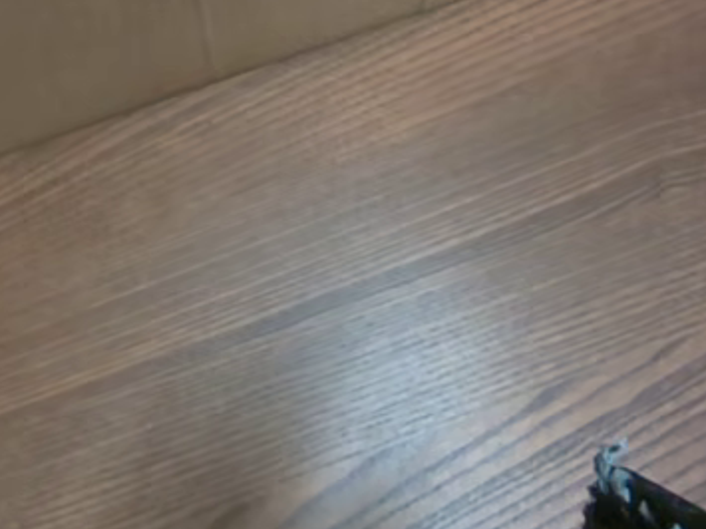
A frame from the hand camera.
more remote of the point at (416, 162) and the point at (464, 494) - the point at (416, 162)
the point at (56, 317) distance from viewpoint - 14.5 in
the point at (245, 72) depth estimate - 16.8 in
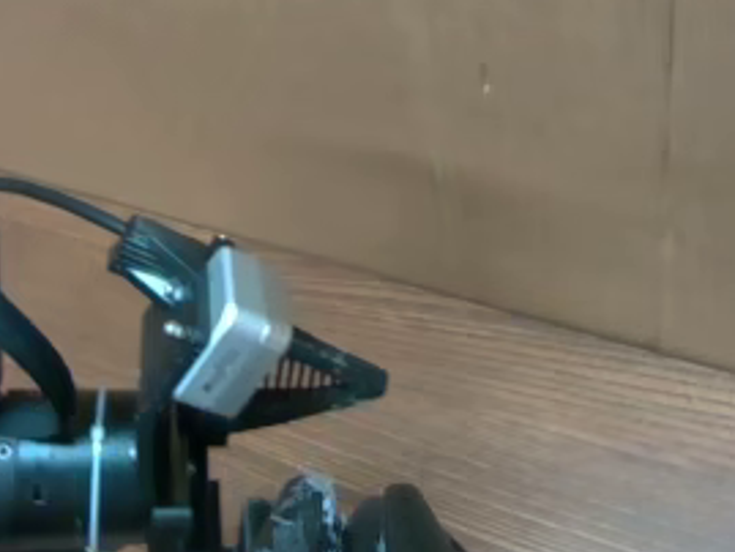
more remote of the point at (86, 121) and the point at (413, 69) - the point at (86, 121)
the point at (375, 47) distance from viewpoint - 19.5 in
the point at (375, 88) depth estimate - 20.7 in
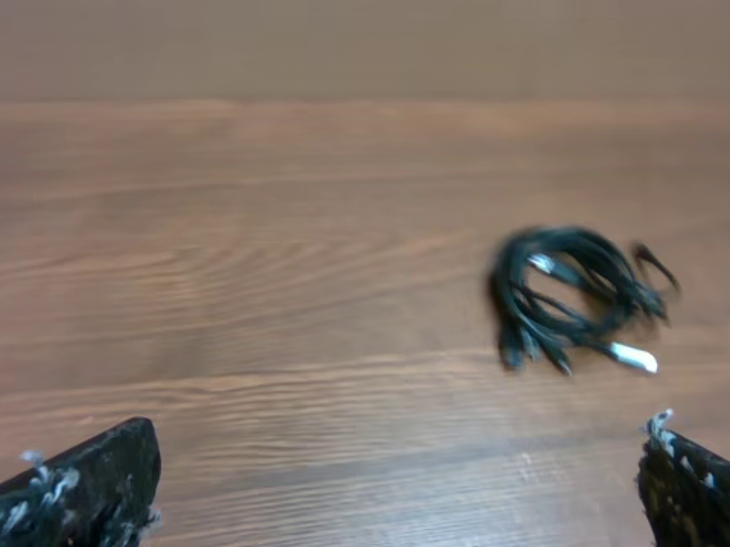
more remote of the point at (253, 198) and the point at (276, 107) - the point at (276, 107)
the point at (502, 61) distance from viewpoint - 23.3 in
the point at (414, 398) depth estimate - 12.9 in
